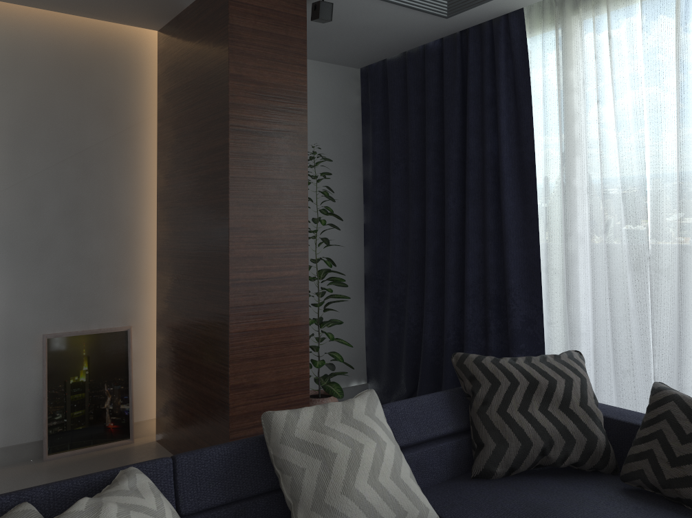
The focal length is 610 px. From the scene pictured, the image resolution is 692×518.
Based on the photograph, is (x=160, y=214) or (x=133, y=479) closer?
(x=133, y=479)

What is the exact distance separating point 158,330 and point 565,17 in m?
3.00

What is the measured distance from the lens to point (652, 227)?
2.98 meters

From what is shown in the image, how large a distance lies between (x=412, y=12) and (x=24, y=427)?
10.7 ft

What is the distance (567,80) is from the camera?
3.29 m

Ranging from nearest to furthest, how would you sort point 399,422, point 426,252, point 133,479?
point 133,479 → point 399,422 → point 426,252

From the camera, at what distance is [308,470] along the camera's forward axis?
1.87m

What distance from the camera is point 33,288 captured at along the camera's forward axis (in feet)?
11.5

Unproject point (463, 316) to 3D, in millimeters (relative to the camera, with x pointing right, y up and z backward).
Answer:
(761, -369, -3989)

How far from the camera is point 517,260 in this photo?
11.7 ft

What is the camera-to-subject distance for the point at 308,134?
4.41 m

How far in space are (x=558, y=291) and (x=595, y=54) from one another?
131 cm

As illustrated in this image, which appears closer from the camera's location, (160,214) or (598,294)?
(598,294)

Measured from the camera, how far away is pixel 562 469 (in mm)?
2497

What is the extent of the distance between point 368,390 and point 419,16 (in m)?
2.34

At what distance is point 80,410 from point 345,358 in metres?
1.86

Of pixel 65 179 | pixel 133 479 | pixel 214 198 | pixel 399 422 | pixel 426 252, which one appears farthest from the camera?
pixel 426 252

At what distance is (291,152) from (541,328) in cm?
172

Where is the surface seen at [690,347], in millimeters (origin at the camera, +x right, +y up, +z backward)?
(1604, -411, -2873)

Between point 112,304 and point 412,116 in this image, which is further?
point 412,116

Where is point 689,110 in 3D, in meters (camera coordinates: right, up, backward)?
(1.60, 0.69, -2.78)

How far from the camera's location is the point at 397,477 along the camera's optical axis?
6.52 ft

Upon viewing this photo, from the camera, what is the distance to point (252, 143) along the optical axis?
3.00 metres
